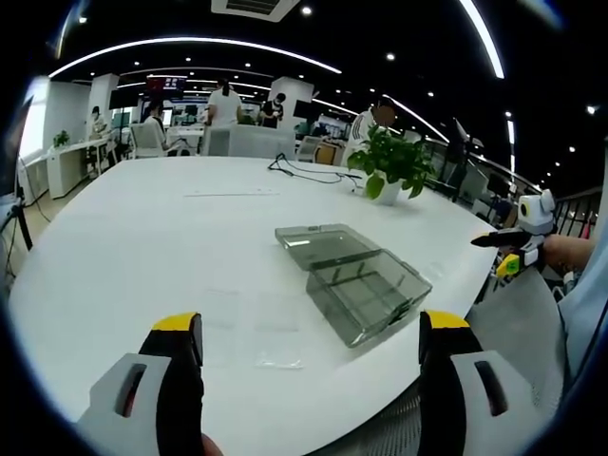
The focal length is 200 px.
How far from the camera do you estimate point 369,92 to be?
435.8 cm

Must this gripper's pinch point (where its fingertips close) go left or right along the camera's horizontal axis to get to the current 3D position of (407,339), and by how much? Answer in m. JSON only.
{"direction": "right", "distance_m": 0.130}

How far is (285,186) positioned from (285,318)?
540mm

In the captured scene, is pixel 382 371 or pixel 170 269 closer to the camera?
pixel 382 371

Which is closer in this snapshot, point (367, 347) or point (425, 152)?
point (367, 347)

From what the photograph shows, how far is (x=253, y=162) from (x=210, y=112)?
59.75 inches

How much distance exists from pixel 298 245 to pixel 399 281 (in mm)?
182

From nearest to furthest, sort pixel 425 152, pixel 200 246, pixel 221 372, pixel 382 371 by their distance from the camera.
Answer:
pixel 221 372, pixel 382 371, pixel 200 246, pixel 425 152

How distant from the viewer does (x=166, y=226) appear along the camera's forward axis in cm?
32.4

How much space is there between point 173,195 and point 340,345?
529 mm

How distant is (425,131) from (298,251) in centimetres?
590.2

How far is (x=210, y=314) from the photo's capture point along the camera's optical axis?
198 mm

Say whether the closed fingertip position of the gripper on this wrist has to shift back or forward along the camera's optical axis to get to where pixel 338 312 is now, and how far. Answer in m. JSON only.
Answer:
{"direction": "forward", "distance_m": 0.093}

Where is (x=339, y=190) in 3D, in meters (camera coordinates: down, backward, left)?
(-0.148, -0.799, -0.125)

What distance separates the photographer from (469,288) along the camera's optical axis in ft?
1.13

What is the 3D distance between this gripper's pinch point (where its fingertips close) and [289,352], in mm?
103

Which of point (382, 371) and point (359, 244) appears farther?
point (359, 244)

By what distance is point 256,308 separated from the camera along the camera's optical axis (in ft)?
0.74

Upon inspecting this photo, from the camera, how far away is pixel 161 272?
227 millimetres

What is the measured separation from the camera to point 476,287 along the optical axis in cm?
35.2

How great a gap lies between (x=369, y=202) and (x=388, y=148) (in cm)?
22.5

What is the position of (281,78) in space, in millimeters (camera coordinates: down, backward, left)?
(-4055, -4337, 744)

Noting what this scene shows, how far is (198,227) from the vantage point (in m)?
0.35

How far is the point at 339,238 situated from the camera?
37.6cm

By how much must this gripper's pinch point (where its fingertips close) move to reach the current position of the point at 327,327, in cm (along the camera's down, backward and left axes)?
(6.4, -10.8, -1.9)

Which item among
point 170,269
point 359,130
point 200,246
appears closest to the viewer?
point 170,269

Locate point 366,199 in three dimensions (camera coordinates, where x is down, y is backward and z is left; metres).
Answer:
(-0.112, -0.774, -0.229)
